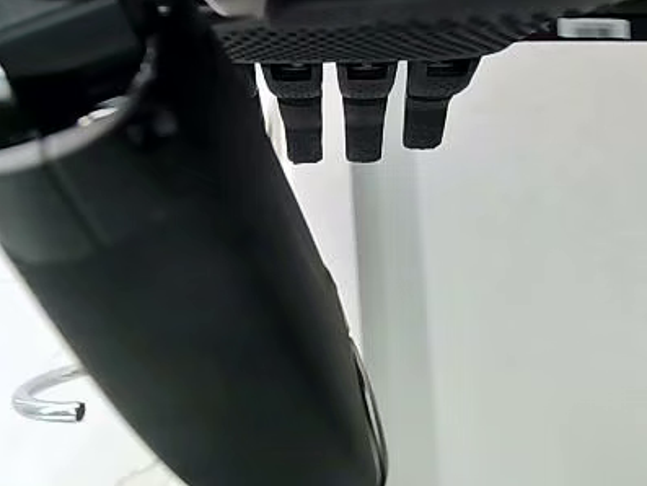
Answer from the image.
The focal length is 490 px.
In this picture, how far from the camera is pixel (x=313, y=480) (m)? 0.072 metres
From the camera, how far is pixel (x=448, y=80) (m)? 0.133 metres
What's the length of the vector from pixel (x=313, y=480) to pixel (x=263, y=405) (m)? 0.017 metres
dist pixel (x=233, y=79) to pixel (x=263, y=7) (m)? 0.009 metres
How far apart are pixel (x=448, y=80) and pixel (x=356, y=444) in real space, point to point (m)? 0.100 metres
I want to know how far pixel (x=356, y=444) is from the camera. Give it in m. 0.074 metres
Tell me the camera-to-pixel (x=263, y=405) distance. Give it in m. 0.063 metres
